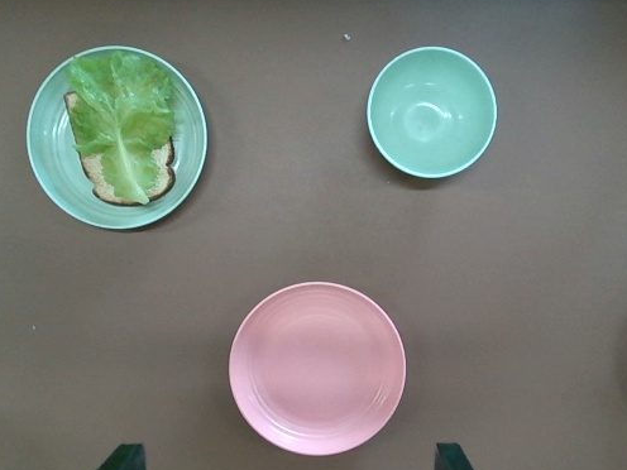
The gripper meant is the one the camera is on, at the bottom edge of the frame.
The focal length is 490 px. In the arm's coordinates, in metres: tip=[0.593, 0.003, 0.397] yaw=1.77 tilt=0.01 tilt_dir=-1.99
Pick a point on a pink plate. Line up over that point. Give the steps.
Pink plate: pixel (316, 361)
Where the gripper would land: (317, 295)
Error right in the image ~ -0.004 m
Error up in the image ~ -0.079 m
Image right, in the arm's axes = (cos(yaw), sin(yaw)) = (cos(1.77), sin(1.77)) = (-0.198, 0.980)
Image up, in the arm's axes = (-sin(yaw), cos(yaw)) = (-0.980, -0.198)
Move = error right * image right + error up * image up = -0.004 * (-0.198, 0.980) + (-0.079) * (-0.980, -0.198) = (0.078, 0.012) m
New position = tip + move = (0.593, 0.003) + (0.078, 0.012) = (0.671, 0.015) m
Length of the move = sqrt(0.078**2 + 0.012**2) = 0.079 m
Already lined up (within 0.02 m)? 0.079 >= 0.02, so no
